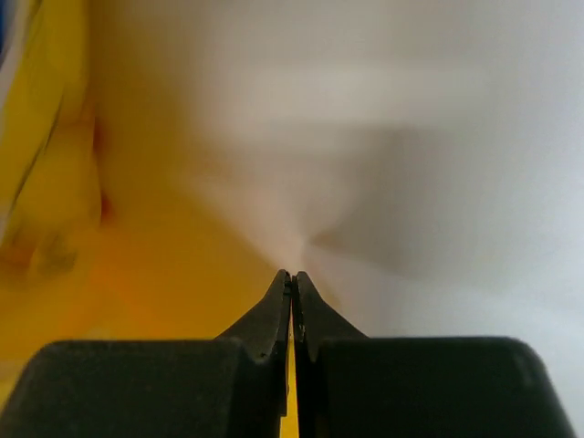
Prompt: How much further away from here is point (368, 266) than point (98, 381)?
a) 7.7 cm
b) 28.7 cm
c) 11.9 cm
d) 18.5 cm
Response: c

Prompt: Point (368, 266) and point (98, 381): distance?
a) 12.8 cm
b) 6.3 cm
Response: a

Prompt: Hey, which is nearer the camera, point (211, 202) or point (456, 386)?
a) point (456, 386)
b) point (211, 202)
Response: a

